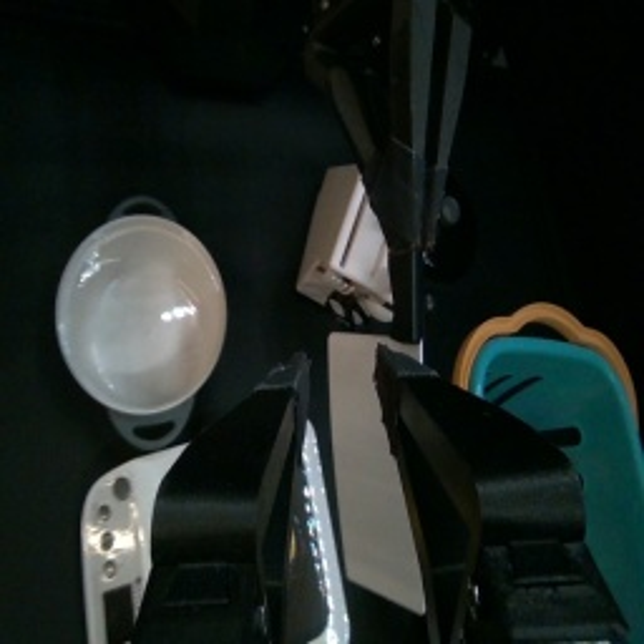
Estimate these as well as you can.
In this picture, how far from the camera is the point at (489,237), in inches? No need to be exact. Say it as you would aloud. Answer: Nineteen inches.
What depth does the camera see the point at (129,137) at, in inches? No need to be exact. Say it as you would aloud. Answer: Fourteen inches.
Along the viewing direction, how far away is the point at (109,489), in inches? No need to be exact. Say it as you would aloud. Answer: Eleven inches.
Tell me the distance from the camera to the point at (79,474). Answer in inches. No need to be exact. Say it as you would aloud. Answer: Eleven inches.
